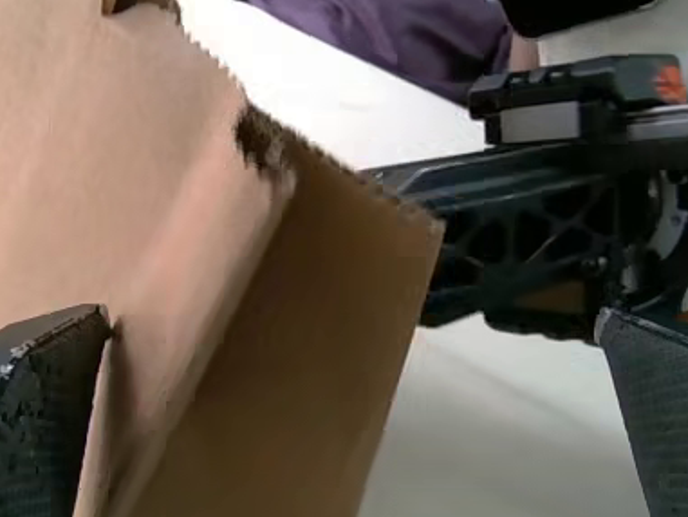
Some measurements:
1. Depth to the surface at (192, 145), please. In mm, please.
89 millimetres
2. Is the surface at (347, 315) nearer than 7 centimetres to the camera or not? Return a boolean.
False
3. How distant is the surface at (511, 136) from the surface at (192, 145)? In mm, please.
89 millimetres
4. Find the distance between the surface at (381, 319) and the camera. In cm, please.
9.6 centimetres
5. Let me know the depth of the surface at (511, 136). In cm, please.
15.8 centimetres
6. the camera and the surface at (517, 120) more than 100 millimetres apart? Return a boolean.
True
